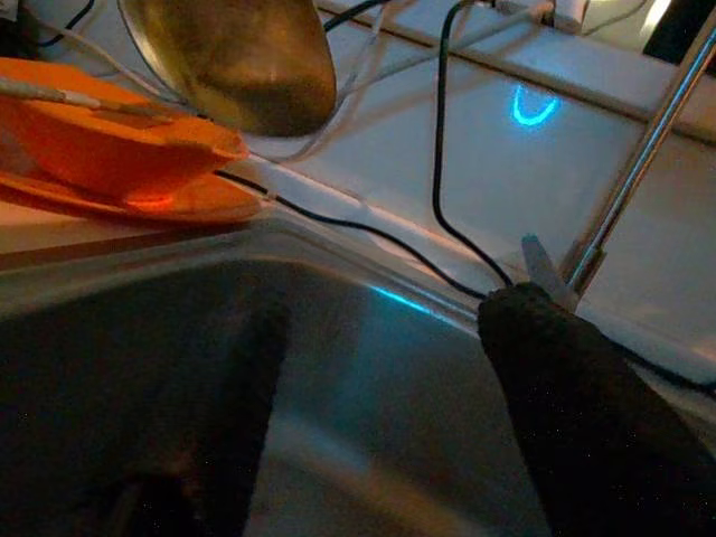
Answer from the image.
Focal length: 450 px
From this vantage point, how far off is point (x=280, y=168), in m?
0.478
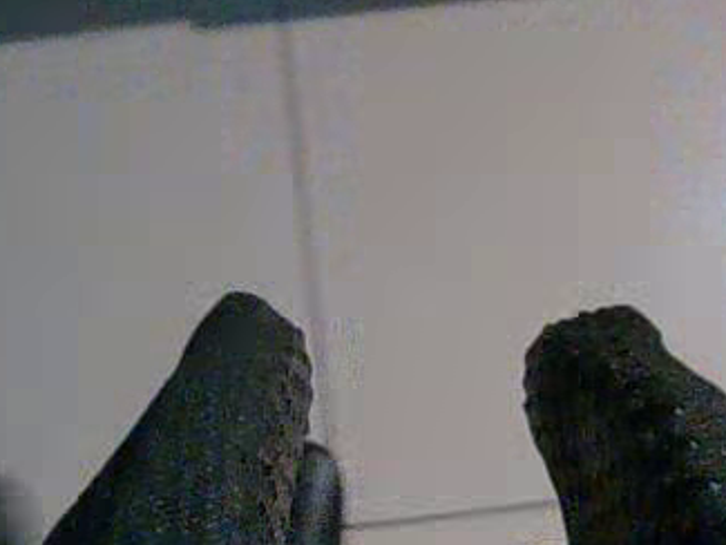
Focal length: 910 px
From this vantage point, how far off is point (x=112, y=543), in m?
0.063
